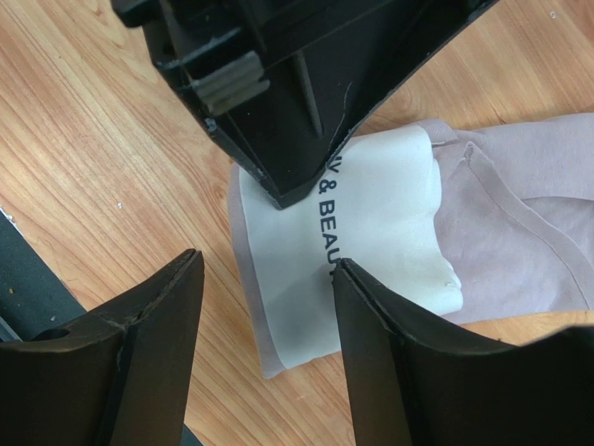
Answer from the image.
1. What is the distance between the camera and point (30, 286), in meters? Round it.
Depth: 0.17m.
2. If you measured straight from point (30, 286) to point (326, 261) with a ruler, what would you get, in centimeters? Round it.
Best guess: 13cm.
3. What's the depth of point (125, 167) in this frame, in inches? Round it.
Somewhere near 6in.
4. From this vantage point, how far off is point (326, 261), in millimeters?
152mm or so.
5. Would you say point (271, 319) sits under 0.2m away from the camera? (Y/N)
Y
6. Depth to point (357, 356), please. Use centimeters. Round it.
I'd say 11cm.
